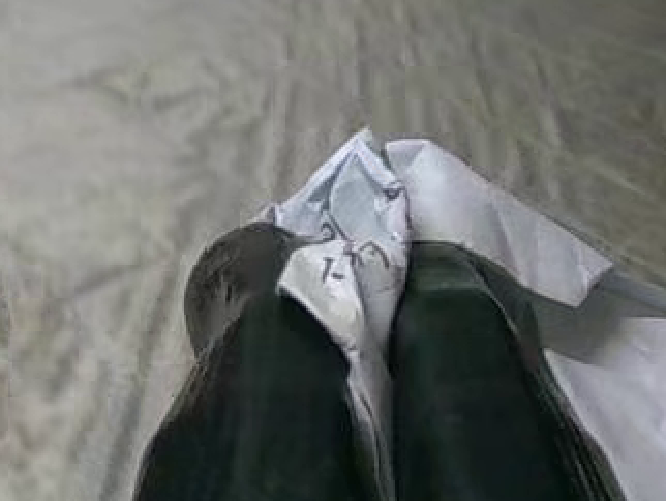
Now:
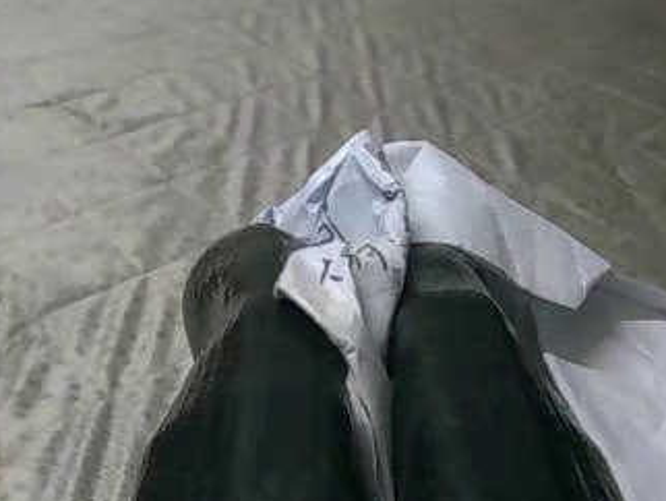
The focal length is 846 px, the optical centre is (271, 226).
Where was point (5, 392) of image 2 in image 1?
[35, 376]
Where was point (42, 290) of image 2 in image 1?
[74, 272]
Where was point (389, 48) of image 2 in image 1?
[430, 19]
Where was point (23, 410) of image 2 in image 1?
[54, 395]
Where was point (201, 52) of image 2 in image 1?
[236, 28]
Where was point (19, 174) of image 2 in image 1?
[52, 156]
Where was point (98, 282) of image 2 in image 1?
[129, 263]
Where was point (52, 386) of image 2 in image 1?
[83, 369]
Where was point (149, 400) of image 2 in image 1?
[181, 384]
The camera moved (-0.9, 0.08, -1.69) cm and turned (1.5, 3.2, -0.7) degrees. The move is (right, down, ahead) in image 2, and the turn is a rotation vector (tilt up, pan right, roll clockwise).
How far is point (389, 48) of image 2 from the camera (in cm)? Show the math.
In image 1: (430, 19)
Lens distortion: small
Without the rotation = (430, 19) rotated by (-1.5, -3.2, 0.7) degrees = (383, 46)
Disparity in x = 383 - 389 = -6 px, too small to triangulate
Depth by eye: about 102.8 cm
